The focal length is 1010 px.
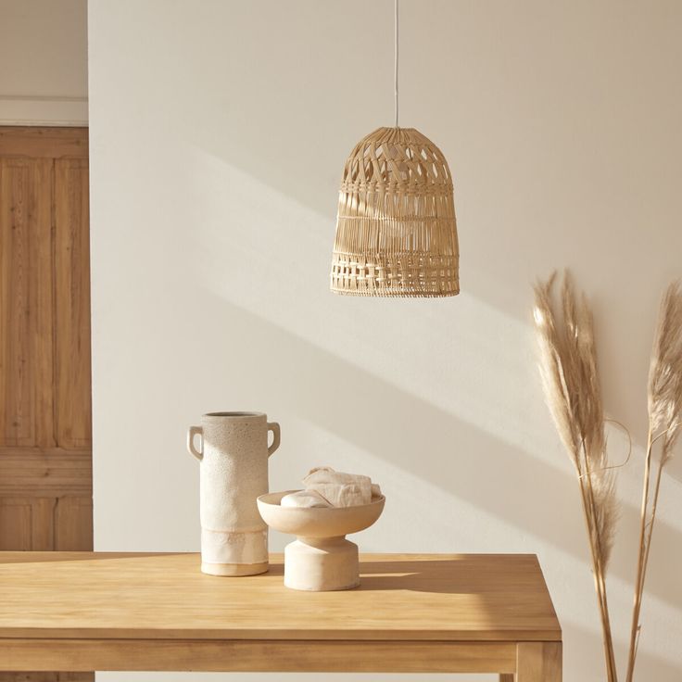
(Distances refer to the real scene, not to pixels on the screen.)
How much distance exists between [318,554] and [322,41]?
2169 mm

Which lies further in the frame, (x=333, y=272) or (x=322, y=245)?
(x=322, y=245)

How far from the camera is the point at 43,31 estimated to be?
4461 millimetres

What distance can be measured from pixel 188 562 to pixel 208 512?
21 cm

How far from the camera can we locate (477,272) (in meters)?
3.82

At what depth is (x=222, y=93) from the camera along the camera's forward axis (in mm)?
3818

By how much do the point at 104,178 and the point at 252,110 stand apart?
62cm

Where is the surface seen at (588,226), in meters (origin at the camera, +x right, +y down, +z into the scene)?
(0.93, -0.43, 3.80)

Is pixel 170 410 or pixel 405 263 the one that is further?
pixel 170 410

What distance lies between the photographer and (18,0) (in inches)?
175

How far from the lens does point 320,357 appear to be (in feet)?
12.7

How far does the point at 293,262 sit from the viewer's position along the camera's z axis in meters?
3.84

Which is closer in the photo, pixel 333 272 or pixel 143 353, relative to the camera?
pixel 333 272

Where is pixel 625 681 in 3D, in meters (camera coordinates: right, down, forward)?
(1.07, 1.28, 3.79)

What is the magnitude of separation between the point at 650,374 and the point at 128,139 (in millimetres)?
2133

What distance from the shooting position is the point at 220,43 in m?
3.81

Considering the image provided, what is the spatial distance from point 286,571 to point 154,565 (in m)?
0.40

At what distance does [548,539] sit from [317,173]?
1.64 metres

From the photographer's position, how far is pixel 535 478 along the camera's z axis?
3.84 meters

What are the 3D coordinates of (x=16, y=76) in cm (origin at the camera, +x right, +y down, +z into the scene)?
(-143, -117, 445)

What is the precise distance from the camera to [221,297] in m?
3.86
